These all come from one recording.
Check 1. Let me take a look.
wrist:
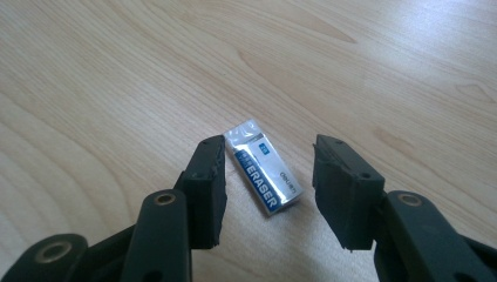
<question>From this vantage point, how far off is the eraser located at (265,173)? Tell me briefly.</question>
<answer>The z-distance from the camera to the eraser located at (265,173) is 113 mm.</answer>
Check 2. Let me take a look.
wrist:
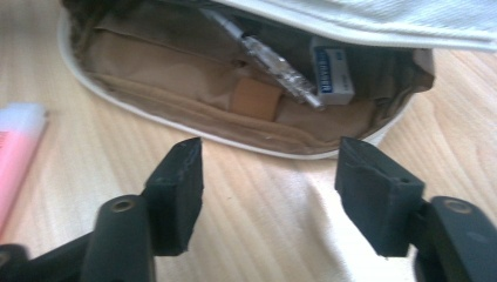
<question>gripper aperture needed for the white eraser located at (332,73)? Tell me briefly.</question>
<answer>The real width of the white eraser located at (332,73) is roughly 18 mm.</answer>
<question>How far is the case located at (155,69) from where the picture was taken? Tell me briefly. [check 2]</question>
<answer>From the lens, the case located at (155,69) is about 163 mm away.</answer>
